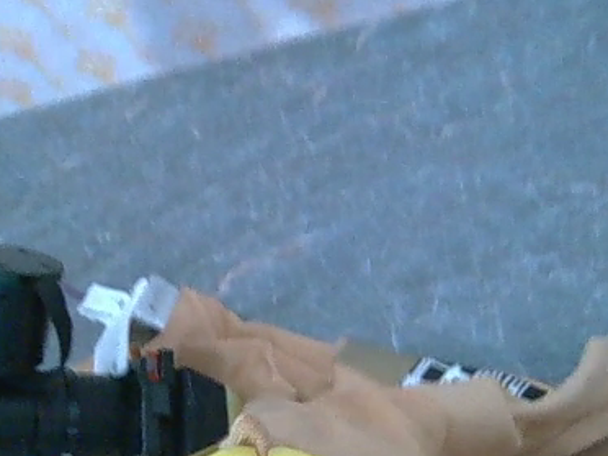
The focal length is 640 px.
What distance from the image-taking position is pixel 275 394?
43.5cm

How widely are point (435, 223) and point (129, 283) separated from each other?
28.2 centimetres

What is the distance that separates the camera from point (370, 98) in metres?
0.57

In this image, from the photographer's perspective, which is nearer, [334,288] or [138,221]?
[334,288]

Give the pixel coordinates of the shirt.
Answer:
(407, 442)

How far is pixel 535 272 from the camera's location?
1.396 feet

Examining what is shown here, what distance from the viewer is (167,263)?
57.2 cm

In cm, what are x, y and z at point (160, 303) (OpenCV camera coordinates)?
(-9.8, 5.1, 43.1)

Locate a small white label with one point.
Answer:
[473, 376]

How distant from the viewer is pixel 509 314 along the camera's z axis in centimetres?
41.8

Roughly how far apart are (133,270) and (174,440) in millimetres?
232

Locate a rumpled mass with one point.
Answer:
[440,443]

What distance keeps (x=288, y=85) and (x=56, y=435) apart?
15.50 inches

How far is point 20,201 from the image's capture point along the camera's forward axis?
727mm

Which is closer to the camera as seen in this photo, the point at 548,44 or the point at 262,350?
the point at 262,350

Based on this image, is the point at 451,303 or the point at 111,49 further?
the point at 111,49

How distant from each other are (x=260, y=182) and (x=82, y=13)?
0.29 metres

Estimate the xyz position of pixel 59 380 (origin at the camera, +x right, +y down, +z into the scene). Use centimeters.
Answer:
(-14.4, 8.9, 36.6)

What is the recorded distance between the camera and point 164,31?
679mm

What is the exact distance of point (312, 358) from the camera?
445 millimetres
